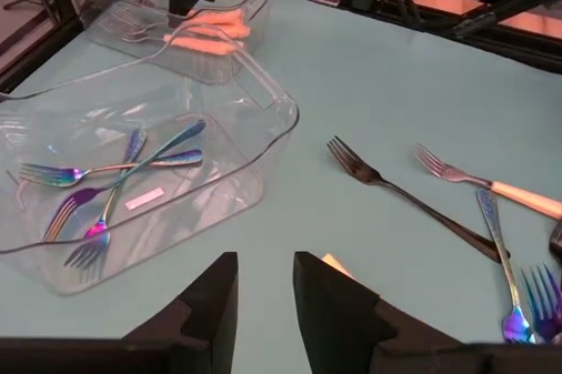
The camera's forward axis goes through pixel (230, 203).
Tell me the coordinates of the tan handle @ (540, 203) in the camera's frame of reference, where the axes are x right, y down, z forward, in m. (0.324, 0.001, 0.372)
